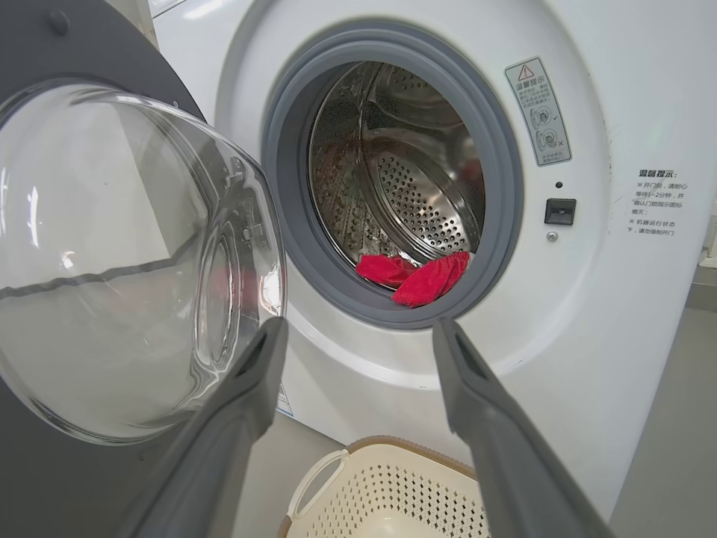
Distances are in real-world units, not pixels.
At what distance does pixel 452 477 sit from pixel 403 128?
549mm

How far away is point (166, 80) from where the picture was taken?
352mm

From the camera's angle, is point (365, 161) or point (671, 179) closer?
point (671, 179)

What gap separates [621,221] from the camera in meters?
0.266

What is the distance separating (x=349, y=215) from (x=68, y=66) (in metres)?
0.499

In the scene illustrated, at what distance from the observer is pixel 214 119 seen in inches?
18.08

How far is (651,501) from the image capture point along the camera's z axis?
49.6 cm

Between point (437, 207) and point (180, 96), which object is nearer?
point (180, 96)

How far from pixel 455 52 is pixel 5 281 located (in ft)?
1.116

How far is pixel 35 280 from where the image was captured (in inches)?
7.56

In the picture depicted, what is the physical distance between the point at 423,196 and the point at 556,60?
46.8cm

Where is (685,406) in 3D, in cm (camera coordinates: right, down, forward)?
(56.3, 23.6, 62.9)

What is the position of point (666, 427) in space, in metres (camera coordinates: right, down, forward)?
(0.501, 0.257, 0.594)

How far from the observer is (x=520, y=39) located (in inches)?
10.50

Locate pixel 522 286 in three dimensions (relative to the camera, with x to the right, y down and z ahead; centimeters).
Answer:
(15.2, 1.6, 34.7)

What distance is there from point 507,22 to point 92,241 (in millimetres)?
324

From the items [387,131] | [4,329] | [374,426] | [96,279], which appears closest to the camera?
[4,329]

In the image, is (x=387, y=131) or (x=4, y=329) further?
(x=387, y=131)

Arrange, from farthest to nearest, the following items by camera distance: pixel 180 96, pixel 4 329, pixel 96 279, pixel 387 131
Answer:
pixel 387 131 > pixel 180 96 > pixel 96 279 > pixel 4 329

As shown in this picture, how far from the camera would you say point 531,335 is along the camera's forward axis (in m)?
0.356

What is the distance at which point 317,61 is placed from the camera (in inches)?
14.32

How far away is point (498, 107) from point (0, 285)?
34.9cm

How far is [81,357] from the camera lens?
213mm
